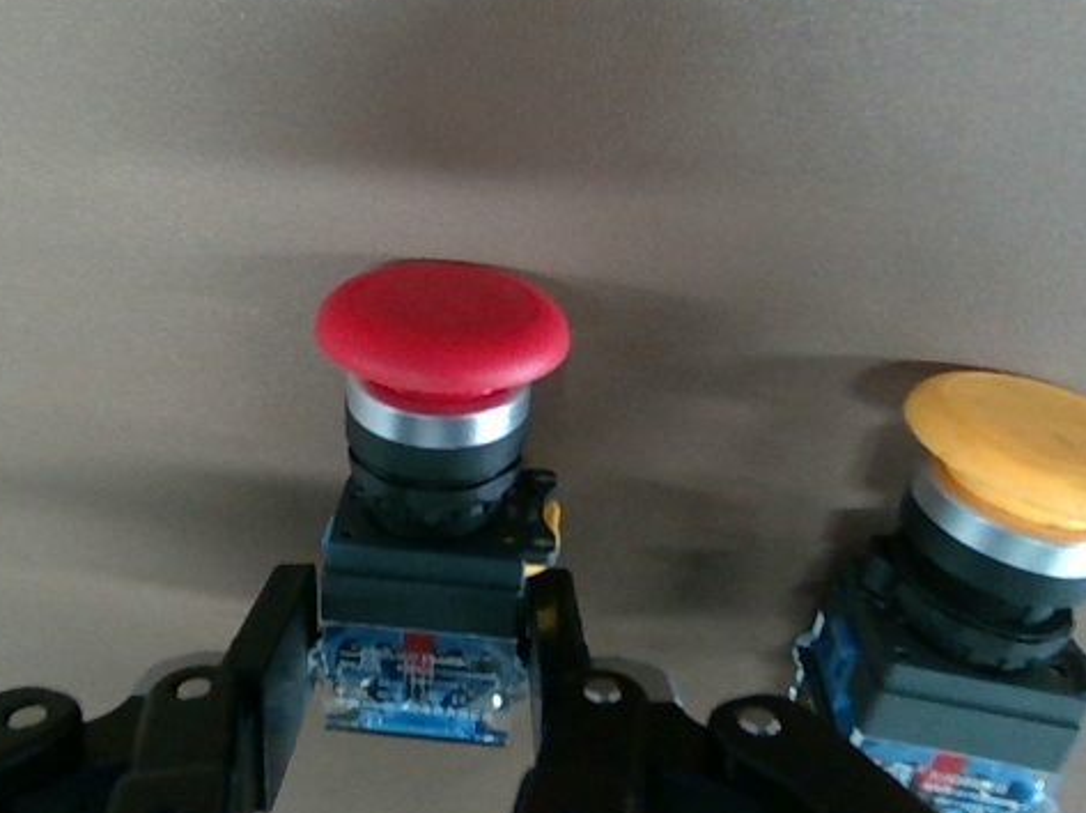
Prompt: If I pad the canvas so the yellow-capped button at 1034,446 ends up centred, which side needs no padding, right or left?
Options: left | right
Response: left

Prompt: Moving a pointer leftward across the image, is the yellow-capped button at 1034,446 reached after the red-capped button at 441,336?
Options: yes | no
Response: no

